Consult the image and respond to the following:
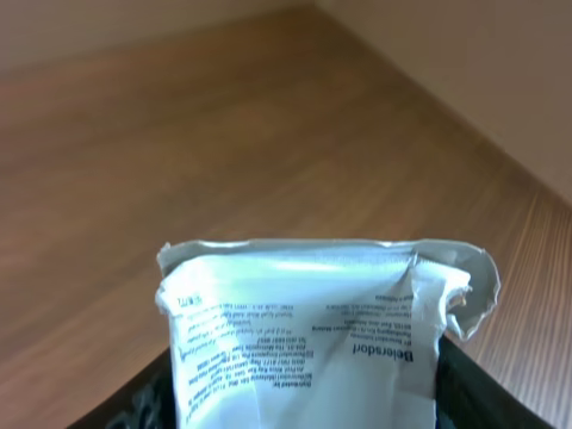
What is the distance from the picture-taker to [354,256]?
8.0cm

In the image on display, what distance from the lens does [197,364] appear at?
3.08 inches

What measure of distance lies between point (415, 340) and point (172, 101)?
16.20 inches

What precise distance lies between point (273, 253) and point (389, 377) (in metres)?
0.034

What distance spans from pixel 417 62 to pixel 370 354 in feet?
2.210

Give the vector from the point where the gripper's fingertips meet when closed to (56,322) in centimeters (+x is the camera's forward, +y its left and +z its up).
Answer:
(17.8, 16.2, -3.9)

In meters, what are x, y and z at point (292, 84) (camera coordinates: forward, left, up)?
(0.525, -0.010, 0.177)

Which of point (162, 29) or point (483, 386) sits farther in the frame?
point (162, 29)

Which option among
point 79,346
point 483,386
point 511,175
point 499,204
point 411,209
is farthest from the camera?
point 511,175

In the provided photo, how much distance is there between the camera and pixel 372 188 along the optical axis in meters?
0.456

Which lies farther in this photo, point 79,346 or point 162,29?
point 162,29

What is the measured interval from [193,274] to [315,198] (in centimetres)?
34.3

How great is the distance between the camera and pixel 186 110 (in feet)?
1.407

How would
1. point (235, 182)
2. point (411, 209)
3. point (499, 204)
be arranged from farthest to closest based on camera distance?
point (499, 204), point (411, 209), point (235, 182)

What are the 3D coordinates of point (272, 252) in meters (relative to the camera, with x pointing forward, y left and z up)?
(0.082, 0.003, -0.008)

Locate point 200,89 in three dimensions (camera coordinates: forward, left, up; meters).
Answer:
(0.457, 0.098, 0.144)

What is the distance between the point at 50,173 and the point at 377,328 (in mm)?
338

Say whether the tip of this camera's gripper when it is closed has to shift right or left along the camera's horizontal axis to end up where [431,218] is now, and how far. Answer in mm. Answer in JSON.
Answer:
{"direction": "right", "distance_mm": 172}

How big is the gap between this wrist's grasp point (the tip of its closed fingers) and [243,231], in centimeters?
27.1

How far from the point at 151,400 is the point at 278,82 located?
495 mm

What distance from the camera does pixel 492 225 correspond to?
1.627 feet

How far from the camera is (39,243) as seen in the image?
0.299m

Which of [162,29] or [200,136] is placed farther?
[162,29]

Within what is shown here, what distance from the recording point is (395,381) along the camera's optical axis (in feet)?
0.245

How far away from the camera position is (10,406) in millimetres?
241

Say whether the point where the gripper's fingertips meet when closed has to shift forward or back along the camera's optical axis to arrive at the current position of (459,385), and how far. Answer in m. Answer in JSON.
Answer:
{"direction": "back", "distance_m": 0.030}

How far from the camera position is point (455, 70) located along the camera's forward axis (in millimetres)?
616
